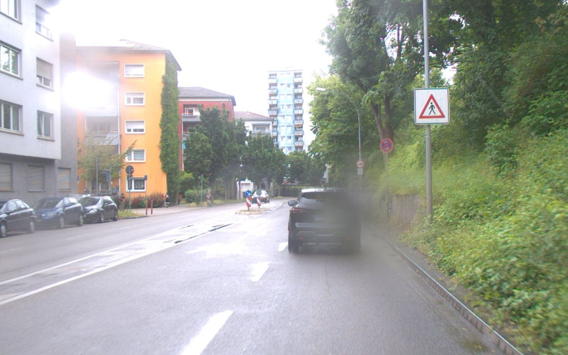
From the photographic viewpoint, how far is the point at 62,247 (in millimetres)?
19689

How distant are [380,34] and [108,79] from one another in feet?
177

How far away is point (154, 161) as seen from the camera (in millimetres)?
70209

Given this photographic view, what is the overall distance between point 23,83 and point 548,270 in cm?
3667

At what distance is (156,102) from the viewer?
231 ft

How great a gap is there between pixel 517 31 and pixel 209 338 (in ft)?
49.5

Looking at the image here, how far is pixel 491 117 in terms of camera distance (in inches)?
737

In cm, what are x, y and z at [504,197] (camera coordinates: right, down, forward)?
(412, 36, 1236)

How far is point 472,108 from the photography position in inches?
769

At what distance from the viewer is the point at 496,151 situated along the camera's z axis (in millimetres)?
15723

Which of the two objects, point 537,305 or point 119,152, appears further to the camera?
point 119,152

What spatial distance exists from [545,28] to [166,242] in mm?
12143

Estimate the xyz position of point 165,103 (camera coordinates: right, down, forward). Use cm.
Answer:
(-1211, -724, 7007)

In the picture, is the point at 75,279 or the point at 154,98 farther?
the point at 154,98

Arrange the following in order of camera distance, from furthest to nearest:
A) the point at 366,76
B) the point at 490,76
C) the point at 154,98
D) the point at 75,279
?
1. the point at 154,98
2. the point at 366,76
3. the point at 490,76
4. the point at 75,279

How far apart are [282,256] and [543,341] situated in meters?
9.85

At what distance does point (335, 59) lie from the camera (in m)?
50.7

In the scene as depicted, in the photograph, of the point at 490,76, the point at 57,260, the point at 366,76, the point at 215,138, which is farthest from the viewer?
the point at 215,138

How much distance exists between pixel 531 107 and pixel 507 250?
31.4 feet

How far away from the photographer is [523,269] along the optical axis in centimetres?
709

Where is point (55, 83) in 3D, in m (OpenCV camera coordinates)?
(-14.03, -5.49, 42.62)

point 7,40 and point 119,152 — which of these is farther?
point 119,152

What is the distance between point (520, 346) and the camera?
6.45m
